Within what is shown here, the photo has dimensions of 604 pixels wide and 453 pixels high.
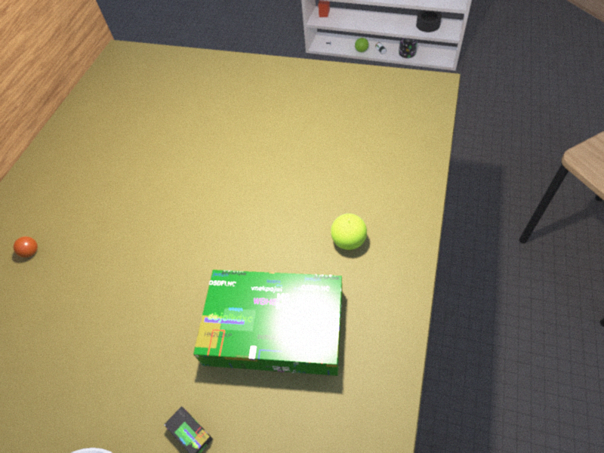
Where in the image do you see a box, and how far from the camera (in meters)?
(271, 322), 0.775 meters

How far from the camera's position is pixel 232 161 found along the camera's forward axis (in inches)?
41.97

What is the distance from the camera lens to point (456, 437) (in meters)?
1.402

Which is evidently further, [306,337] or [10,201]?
[10,201]

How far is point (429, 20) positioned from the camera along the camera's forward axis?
2290 mm

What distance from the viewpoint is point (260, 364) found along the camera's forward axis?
2.510 ft

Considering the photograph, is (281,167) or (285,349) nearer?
(285,349)

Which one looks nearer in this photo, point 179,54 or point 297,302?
point 297,302

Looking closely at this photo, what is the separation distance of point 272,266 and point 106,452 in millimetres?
406

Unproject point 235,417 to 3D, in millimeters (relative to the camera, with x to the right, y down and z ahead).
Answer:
(-108, 309, 754)

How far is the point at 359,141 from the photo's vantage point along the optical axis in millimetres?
1069

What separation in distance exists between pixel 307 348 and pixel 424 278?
0.267 meters

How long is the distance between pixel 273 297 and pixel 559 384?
1143 mm

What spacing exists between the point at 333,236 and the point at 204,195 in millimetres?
316

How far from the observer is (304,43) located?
100.10 inches

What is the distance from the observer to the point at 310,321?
771 mm

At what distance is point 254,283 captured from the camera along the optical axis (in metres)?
0.818

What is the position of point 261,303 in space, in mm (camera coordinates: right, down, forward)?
(-69, 130, 796)
